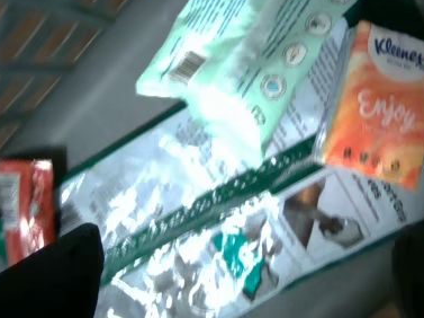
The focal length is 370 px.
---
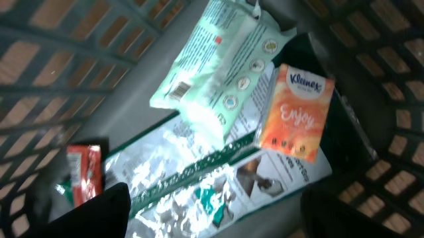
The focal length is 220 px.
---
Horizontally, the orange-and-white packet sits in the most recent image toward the right.
